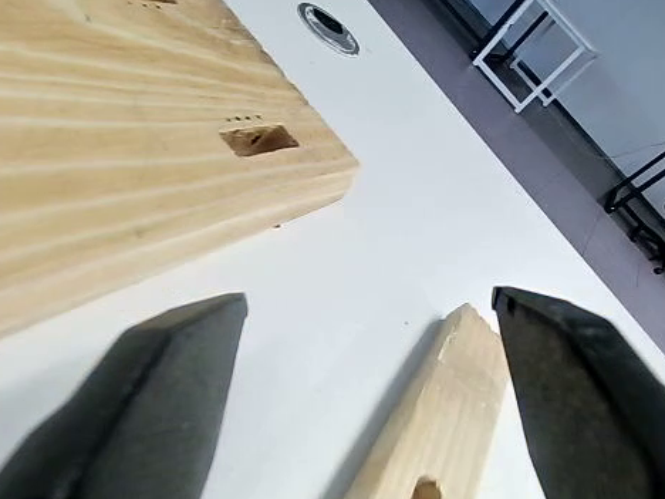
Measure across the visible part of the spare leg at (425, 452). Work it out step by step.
Real span ≈ 4.0 cm
Edge pixels: (382, 428), (480, 483)
Span in pixels = √((480 − 382)² + (483 − 428)²) = 112 px
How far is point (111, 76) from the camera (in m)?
0.15
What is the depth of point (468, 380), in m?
0.18
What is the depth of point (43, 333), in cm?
12.1
